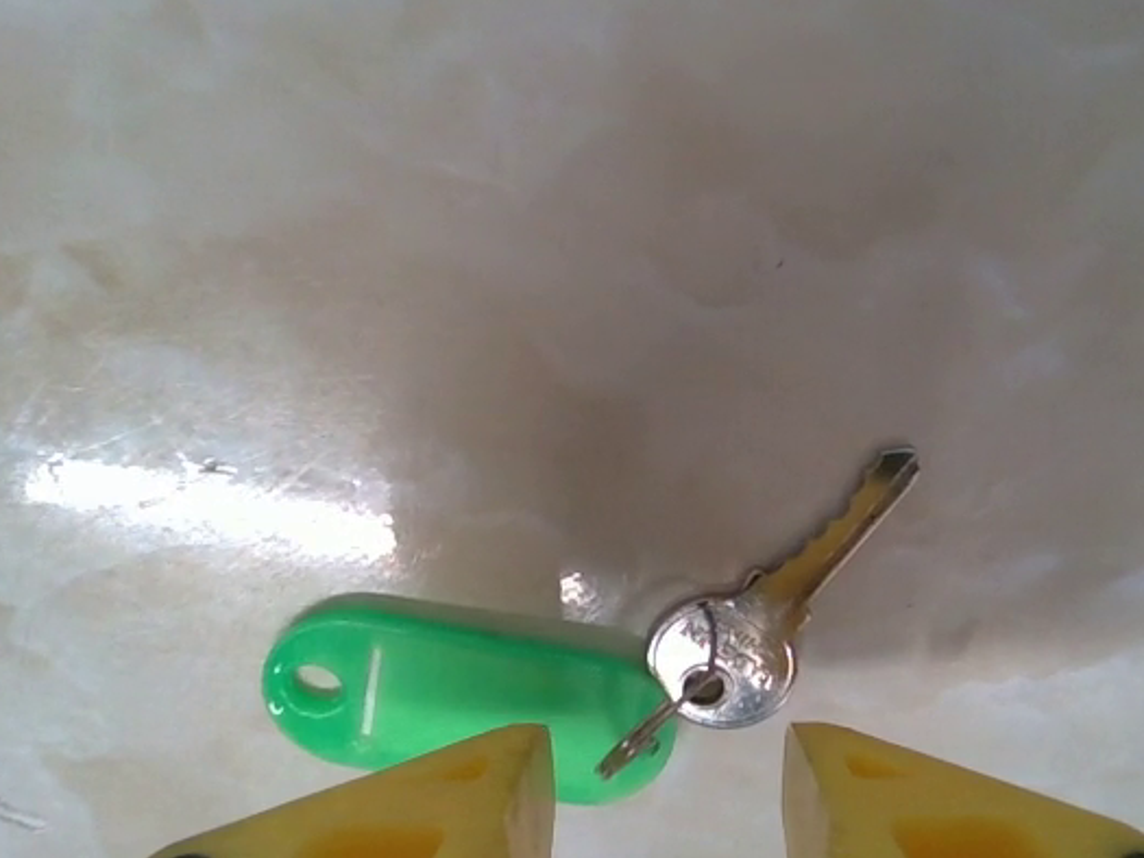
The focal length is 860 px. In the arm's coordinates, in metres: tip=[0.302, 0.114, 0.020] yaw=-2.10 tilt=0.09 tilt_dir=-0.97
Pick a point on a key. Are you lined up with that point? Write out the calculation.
Key: at (779, 604)
Going straight down, the gripper lands at: (665, 694)
Offset right in the picture ≈ 0.014 m
Offset up in the picture ≈ 0.012 m
Picture right, in the arm's axes = (cos(yaw), sin(yaw)) = (cos(-2.10), sin(-2.10)) = (-0.505, -0.863)
Picture up, in the arm's axes = (-sin(yaw), cos(yaw)) = (0.863, -0.505)
Move = offset right × picture right + offset up × picture up = 0.014 × (-0.505, -0.863) + 0.012 × (0.863, -0.505) = (0.003, -0.018) m
Target = tip + move = (0.302, 0.114) + (0.003, -0.018) = (0.305, 0.096) m
Length of the move = √(0.003² + (-0.018)²) = 0.018 m
Lined up (within 0.02 m)? 0.018 < 0.02, so yes
